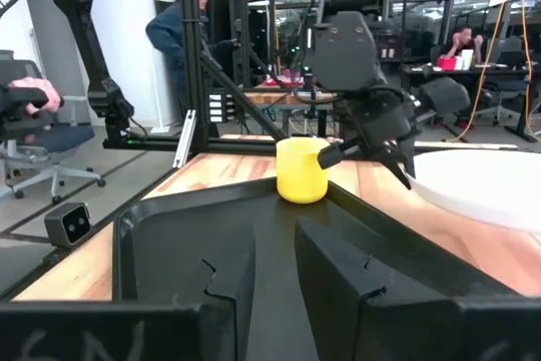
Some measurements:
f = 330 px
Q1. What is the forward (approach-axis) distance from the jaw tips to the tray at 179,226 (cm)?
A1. Roughly 32.3 cm ahead of the tips.

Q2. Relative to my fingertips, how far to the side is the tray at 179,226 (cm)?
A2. Something like 11.6 cm left.

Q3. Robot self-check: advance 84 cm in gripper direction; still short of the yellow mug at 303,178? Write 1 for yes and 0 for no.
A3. 0

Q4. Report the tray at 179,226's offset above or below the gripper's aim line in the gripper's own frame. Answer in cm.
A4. Move the gripper 17.3 cm down.

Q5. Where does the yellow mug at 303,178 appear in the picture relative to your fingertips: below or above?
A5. The yellow mug at 303,178 appears above the fingertips in the picture.

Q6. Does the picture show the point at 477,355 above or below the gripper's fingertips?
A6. The point at 477,355 appears below the gripper's fingertips in the picture.

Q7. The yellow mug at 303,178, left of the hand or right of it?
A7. Right!

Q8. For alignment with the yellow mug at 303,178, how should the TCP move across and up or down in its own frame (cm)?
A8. Shift 6.8 cm right and 12.1 cm down.

